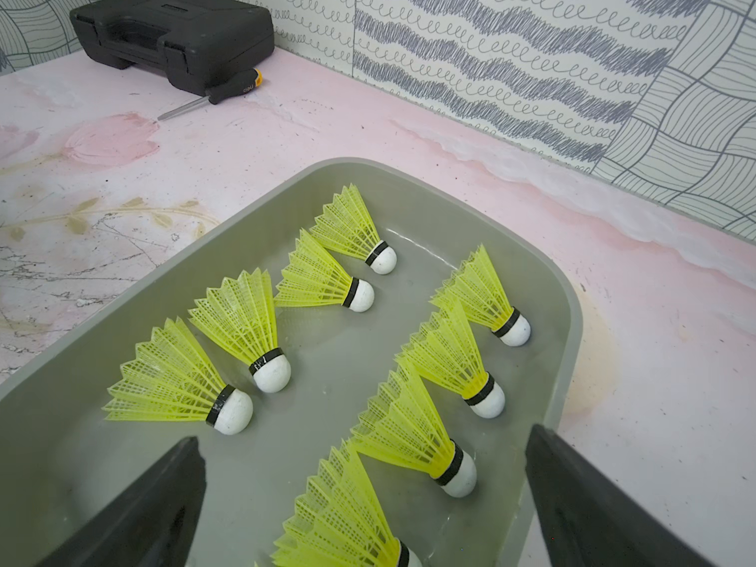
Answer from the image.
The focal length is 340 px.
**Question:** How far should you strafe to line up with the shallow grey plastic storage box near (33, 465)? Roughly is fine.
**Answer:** About 19 centimeters to the left.

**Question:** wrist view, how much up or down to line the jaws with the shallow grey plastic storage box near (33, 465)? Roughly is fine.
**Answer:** Move 10 centimeters down.

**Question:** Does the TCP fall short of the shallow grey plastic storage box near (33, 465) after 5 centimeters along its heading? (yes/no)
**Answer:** Yes.

